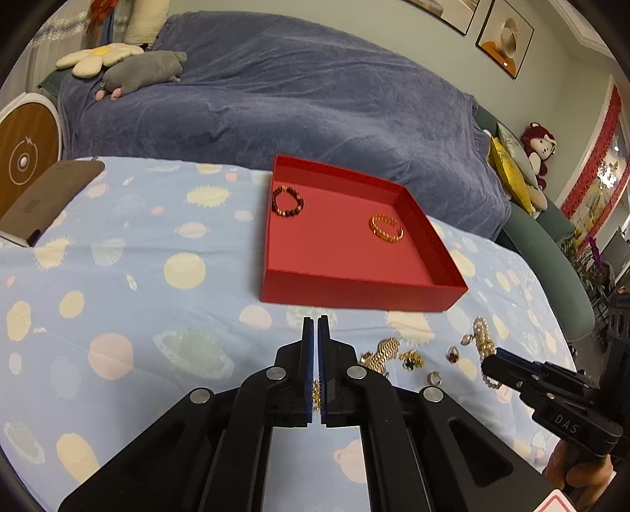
Give me the difference in range between the spot at (x=493, y=339) and the spot at (x=194, y=283), the first being farther. Answer: 6.6 centimeters.
Distance from camera: which is greater, the spot at (x=181, y=75) or the spot at (x=466, y=160)? Answer: The spot at (x=466, y=160).
Give me the range from the camera to the spot at (x=516, y=272). Answer: 47.5 centimeters.
Guess how far the spot at (x=260, y=158) is from the lens. Answer: 74.8 centimeters.
How far into the scene is the spot at (x=334, y=142), counting from the camera? Answer: 75.2 centimeters.
So how far is the spot at (x=516, y=272) from the spot at (x=194, y=283)? Answer: 68.5 centimeters.
